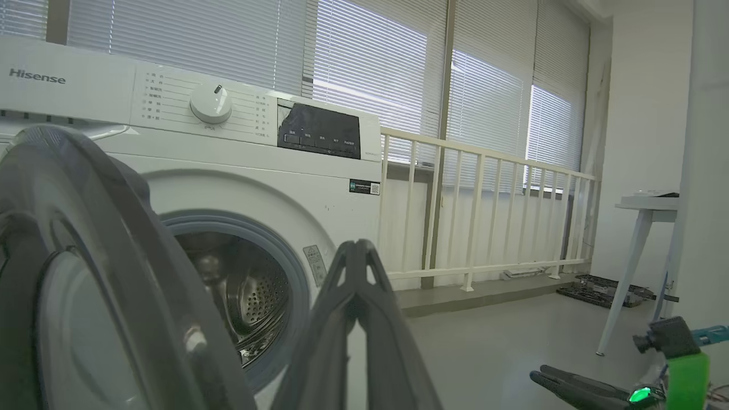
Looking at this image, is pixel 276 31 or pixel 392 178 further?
pixel 392 178

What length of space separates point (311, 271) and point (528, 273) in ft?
6.099

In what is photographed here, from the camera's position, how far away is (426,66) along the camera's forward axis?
1.474 m

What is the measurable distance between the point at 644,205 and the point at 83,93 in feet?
5.206

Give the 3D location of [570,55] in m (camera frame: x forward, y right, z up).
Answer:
(1.972, 1.493, 1.018)

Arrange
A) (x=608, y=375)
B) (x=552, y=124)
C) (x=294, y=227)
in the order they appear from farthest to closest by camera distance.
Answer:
1. (x=552, y=124)
2. (x=608, y=375)
3. (x=294, y=227)

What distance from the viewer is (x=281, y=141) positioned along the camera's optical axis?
0.442 m

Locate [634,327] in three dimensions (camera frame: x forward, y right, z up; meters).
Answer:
(1.423, 1.436, -0.686)

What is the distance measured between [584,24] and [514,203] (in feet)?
5.128

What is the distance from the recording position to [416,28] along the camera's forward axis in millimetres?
1437

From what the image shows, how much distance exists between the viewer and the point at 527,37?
1.774m

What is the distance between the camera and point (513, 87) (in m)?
1.747

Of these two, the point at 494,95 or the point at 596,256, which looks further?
the point at 596,256

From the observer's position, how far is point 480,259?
1639 millimetres

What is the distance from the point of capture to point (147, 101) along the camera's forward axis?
0.363 metres

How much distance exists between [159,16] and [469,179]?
1.524 meters

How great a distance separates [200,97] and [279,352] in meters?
0.426

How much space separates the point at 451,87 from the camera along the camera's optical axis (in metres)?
1.550

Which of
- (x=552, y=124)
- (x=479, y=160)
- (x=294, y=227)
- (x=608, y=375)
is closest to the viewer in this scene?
(x=294, y=227)

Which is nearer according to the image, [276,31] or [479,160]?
[276,31]

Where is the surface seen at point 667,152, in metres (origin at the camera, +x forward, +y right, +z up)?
(1.680, 1.914, 0.280)

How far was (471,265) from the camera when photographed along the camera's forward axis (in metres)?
1.605

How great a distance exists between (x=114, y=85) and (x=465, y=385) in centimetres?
120.5
